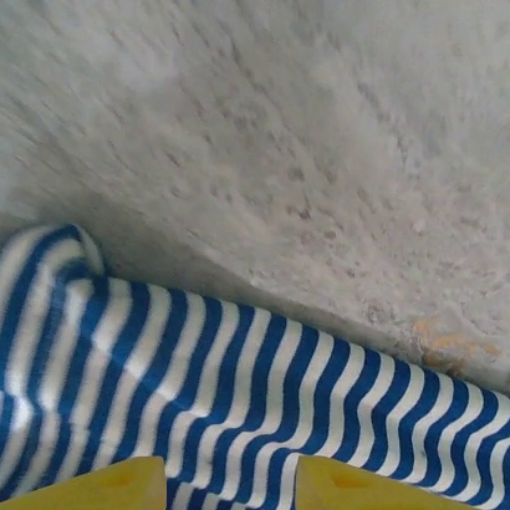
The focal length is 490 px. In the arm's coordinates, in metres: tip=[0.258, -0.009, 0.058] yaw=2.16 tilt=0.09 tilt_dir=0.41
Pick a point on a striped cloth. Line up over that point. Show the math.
Striped cloth: pixel (93, 370)
Spot straight below the gripper: (231, 361)
Offset right in the image ≈ -0.034 m
Offset up in the image ≈ 0.001 m
Image right, in the arm's axes = (cos(yaw), sin(yaw)) = (cos(2.16), sin(2.16)) = (-0.556, 0.831)
Image up, in the arm's axes = (-sin(yaw), cos(yaw)) = (-0.831, -0.556)
Move = offset right * image right + offset up * image up = -0.034 * (-0.556, 0.831) + 0.001 * (-0.831, -0.556) = (0.018, -0.029) m
Target = tip + move = (0.258, -0.009) + (0.018, -0.029) = (0.276, -0.038) m
Length of the move = sqrt(0.018^2 + (-0.029)^2) = 0.034 m
Already lined up (within 0.02 m)? 0.034 >= 0.02, so no
